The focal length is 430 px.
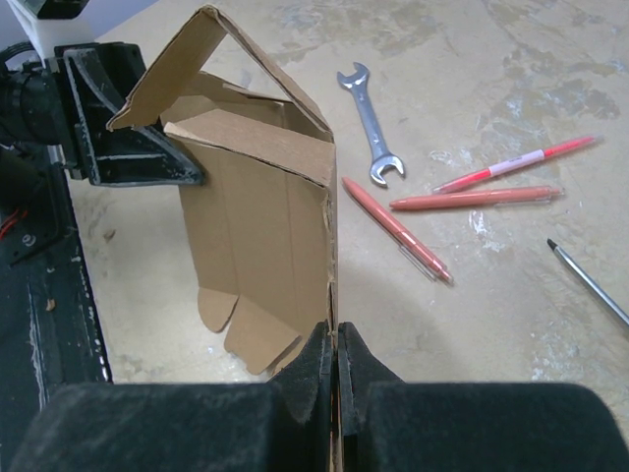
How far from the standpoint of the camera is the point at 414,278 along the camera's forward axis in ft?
1.168

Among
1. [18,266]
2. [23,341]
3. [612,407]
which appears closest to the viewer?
[612,407]

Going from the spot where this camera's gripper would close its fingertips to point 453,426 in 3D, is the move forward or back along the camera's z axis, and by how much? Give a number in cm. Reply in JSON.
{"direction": "back", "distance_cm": 11.6}

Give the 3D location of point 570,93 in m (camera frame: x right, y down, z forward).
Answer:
(0.244, -0.135, 0.389)

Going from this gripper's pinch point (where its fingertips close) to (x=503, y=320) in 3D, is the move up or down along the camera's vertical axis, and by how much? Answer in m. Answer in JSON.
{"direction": "down", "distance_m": 0.037}

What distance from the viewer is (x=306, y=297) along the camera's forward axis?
0.315m

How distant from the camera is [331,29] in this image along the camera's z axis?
53.4 centimetres

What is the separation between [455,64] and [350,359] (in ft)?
1.418

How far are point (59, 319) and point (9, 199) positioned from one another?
0.172 metres

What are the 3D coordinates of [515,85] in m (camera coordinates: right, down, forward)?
(0.201, -0.151, 0.413)

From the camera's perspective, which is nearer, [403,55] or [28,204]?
[403,55]

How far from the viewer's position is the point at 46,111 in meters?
0.341

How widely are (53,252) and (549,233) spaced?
0.515 m

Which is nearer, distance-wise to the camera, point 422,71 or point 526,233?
point 526,233

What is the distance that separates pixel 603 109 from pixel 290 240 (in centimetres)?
31.3

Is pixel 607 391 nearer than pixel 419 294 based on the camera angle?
Yes

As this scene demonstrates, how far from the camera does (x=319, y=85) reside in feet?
1.628

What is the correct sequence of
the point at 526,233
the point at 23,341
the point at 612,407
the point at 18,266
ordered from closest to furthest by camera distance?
the point at 612,407 < the point at 526,233 < the point at 23,341 < the point at 18,266

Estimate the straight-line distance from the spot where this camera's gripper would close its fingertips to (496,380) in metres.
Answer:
0.214

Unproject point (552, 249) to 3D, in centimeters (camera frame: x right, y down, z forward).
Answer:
(19.1, 1.1, 32.8)

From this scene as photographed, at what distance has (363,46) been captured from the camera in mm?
504

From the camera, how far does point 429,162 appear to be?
1.321ft

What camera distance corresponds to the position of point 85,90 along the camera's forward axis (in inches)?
12.67

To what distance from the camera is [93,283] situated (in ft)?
1.525

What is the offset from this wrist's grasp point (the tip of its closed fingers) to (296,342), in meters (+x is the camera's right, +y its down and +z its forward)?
(-0.022, 0.059, 0.200)

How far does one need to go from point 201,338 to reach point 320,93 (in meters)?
0.294

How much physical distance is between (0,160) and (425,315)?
1.603 ft
